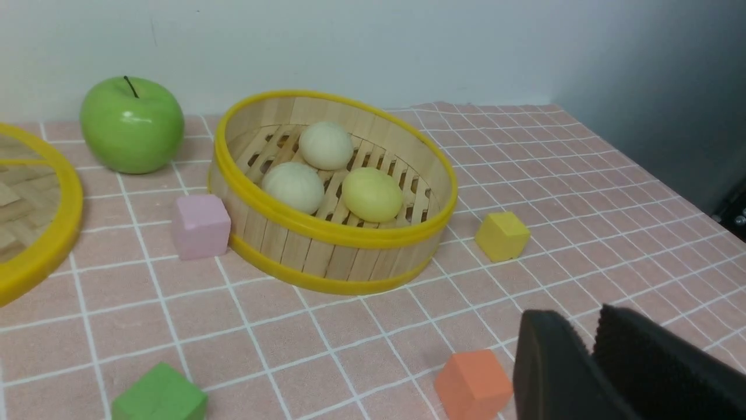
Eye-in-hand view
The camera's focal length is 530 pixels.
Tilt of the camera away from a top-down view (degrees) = 55
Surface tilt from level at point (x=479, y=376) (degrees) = 1
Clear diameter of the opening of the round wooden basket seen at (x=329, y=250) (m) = 0.21
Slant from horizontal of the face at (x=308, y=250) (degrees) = 88
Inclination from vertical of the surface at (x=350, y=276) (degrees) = 2
